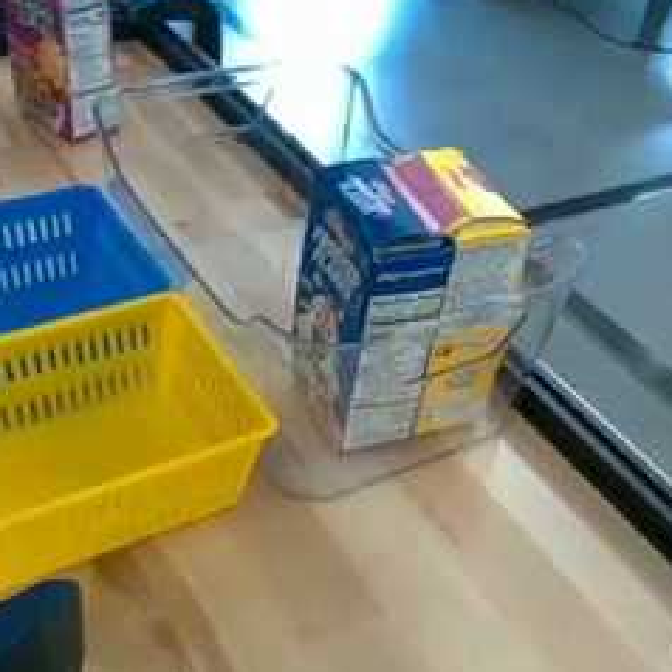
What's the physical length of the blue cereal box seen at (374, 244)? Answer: about 134 mm
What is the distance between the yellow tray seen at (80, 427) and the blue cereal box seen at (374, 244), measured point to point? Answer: about 181 mm
